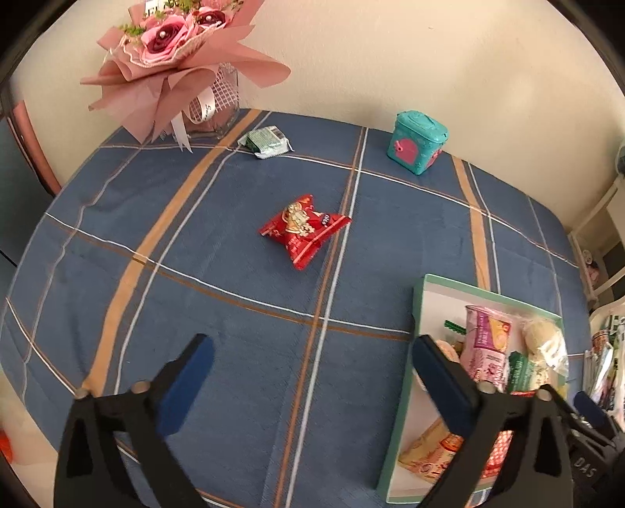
Would you say pixel <293, 326> lies more than 0.35 m from where the camera is? Reply YES or NO. NO
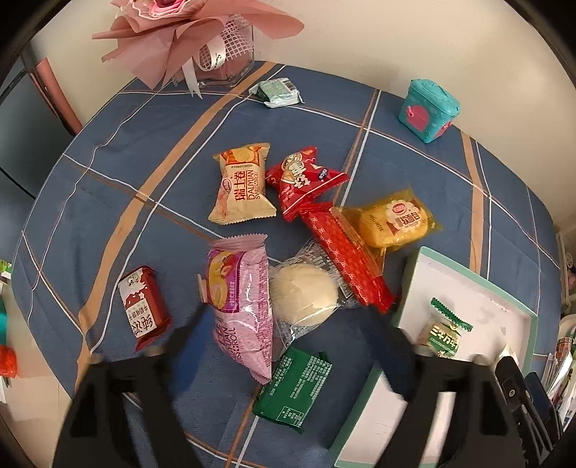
Would you say pixel <212, 175> lies more than 0.6 m from where the camera is? Reply YES or NO. NO
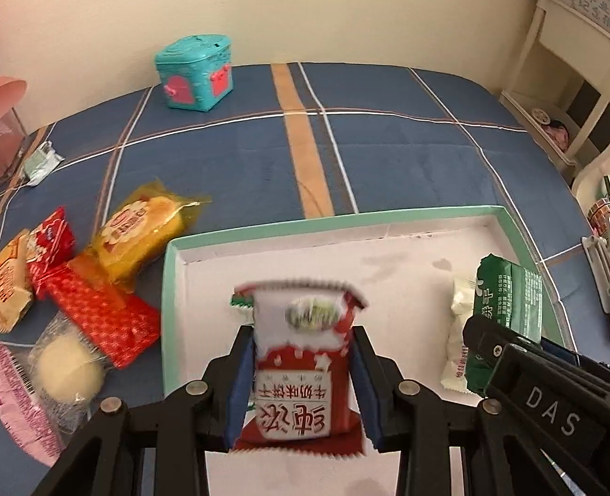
Would you say pixel <321, 146> lies more than 0.1 m from where the camera is? Reply YES or NO. YES
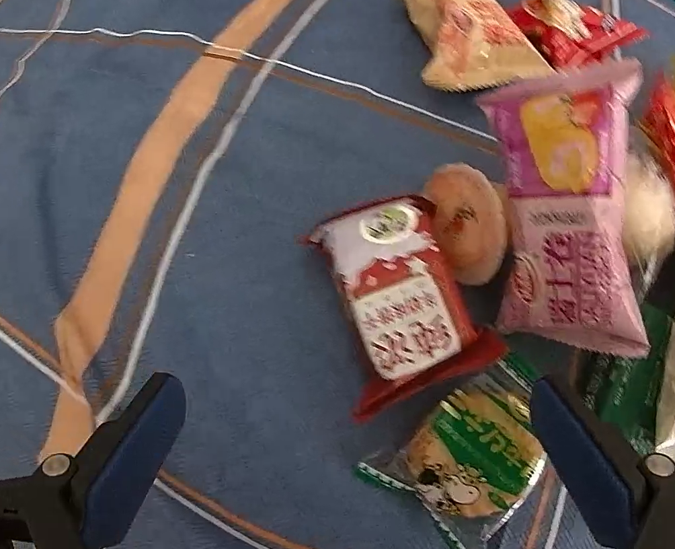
Would you say pixel <212, 198> lies more than 0.3 m from where the camera is? Reply YES or NO. NO
